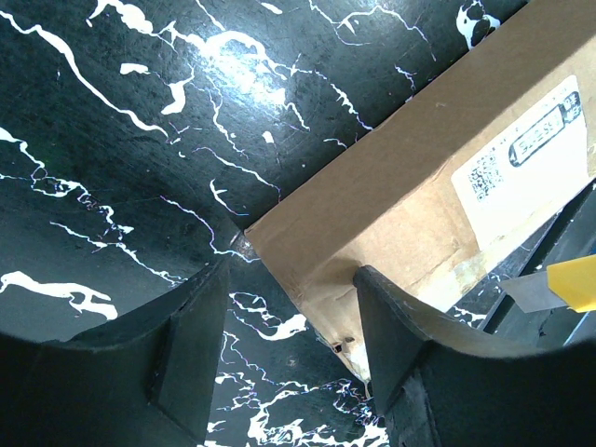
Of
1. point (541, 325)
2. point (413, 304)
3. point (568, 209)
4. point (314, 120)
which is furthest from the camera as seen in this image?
point (541, 325)

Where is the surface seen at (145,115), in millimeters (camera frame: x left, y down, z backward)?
(70, -51, -163)

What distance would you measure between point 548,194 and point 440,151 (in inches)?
2.59

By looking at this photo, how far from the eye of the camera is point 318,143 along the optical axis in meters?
0.202

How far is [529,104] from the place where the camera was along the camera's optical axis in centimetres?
15.5

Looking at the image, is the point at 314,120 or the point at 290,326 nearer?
the point at 314,120

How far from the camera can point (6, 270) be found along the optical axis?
0.162m

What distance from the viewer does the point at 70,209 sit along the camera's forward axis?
16.4 centimetres

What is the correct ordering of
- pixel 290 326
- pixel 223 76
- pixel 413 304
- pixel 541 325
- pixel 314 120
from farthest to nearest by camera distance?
pixel 541 325
pixel 290 326
pixel 314 120
pixel 223 76
pixel 413 304

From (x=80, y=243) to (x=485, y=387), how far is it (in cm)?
17.7

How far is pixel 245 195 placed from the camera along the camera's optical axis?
0.195 meters

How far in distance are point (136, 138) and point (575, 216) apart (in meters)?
0.363

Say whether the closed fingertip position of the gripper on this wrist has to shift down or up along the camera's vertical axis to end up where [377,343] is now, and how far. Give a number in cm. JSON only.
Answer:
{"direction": "down", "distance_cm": 1.8}

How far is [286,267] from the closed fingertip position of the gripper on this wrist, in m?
0.006

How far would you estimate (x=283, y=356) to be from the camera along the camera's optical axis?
0.243 meters

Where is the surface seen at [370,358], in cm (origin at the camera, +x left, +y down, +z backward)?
(-2.5, 4.6, -12.6)

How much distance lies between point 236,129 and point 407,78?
0.347 ft

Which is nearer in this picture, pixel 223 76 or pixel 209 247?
pixel 223 76

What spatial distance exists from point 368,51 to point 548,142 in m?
0.100

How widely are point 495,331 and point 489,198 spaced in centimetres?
22.7

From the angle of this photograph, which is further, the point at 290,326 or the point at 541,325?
the point at 541,325

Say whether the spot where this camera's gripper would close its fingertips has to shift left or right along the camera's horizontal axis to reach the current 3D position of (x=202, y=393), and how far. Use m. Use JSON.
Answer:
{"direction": "left", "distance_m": 0.027}

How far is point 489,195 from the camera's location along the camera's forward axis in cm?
16.1

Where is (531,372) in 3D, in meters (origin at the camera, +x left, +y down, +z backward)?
(-0.029, 0.018, -0.045)

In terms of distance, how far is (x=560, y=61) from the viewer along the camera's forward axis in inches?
6.13

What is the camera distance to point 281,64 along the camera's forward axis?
0.180 meters

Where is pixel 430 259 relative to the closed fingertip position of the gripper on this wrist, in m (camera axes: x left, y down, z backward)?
(-0.060, -0.005, -0.011)
